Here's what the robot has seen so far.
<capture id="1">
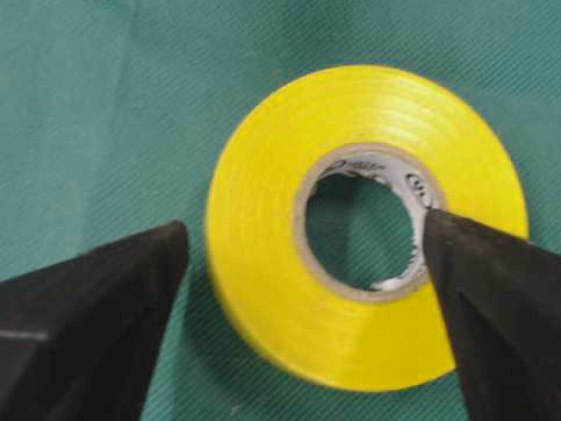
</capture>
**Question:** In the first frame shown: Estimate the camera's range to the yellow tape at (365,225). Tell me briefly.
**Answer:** It's about 187 millimetres away.

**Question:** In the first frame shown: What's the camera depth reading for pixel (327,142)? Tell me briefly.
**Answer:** It's 170 millimetres away.

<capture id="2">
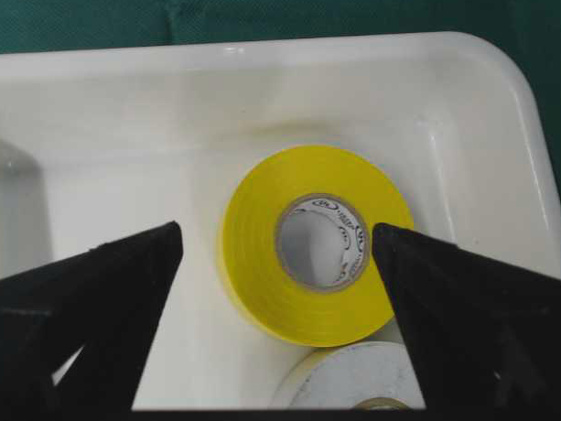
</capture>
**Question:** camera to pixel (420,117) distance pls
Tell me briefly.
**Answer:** Roughly 253 millimetres.

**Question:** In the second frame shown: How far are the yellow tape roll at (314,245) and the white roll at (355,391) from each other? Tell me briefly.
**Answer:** Roughly 59 millimetres in a straight line.

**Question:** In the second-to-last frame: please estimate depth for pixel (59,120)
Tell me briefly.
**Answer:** About 185 millimetres from the camera.

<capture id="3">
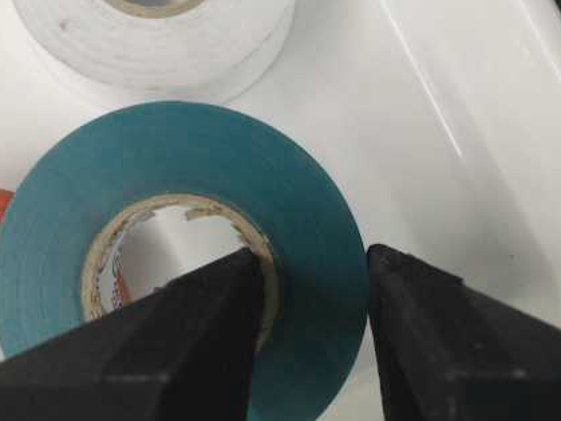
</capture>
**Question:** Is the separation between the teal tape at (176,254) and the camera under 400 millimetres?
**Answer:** Yes.

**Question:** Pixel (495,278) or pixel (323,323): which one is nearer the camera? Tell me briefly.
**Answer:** Pixel (323,323) is closest.

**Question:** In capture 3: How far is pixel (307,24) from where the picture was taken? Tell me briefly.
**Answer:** Around 247 millimetres.

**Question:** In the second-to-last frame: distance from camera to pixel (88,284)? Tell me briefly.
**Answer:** Roughly 102 millimetres from the viewpoint.

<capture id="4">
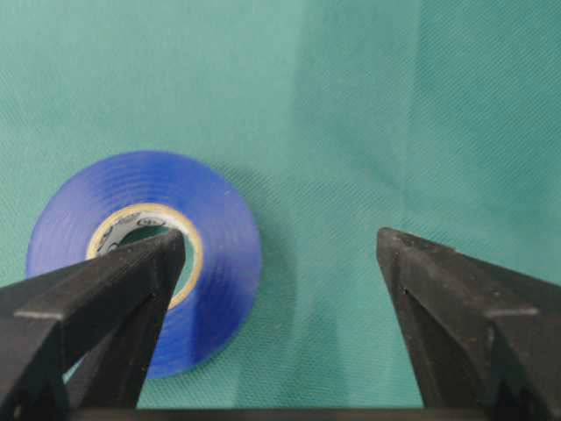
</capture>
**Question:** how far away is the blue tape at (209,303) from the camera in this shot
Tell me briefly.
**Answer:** I'd say 180 millimetres.

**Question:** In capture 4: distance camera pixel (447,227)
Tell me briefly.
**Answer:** Roughly 208 millimetres.

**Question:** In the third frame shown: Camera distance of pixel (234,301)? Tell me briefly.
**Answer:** Close to 122 millimetres.

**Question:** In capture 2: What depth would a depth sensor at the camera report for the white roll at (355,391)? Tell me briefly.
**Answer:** Roughly 206 millimetres from the viewpoint.

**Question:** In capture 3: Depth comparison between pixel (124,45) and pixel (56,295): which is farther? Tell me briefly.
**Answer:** Pixel (124,45) is the more distant one.

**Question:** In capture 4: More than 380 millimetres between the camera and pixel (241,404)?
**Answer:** No.

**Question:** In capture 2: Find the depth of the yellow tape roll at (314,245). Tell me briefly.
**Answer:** The camera is 236 millimetres from the yellow tape roll at (314,245).

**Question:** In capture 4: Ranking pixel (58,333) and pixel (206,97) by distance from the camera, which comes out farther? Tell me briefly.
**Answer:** It's pixel (206,97).

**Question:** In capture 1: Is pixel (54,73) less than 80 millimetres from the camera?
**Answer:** No.

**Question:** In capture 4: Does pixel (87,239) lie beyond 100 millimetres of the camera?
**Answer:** Yes.

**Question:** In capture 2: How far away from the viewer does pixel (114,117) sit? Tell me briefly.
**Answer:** Pixel (114,117) sits about 207 millimetres away.

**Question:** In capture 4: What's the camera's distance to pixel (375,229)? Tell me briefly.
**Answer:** Pixel (375,229) sits about 207 millimetres away.

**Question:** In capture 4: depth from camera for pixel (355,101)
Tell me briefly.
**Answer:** Estimated at 219 millimetres.

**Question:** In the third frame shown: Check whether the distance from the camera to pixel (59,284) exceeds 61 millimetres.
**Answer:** Yes.

